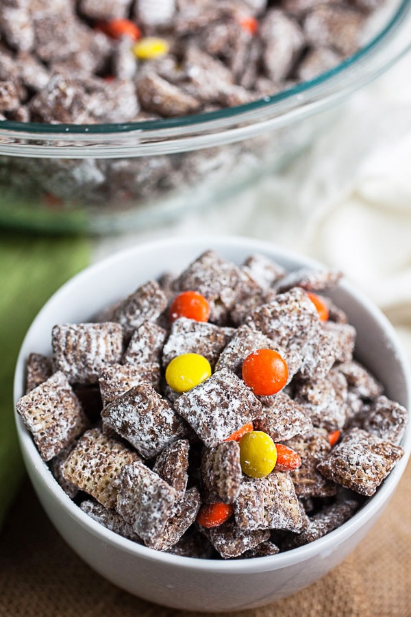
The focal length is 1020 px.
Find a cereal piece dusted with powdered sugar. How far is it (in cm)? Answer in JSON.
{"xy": [52, 415], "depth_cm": 27.5}
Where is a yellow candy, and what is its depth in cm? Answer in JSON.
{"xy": [257, 454], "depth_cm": 26.2}
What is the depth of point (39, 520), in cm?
32.2
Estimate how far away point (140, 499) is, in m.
0.253
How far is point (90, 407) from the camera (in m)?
0.293
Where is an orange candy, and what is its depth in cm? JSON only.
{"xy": [265, 372], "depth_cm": 27.2}
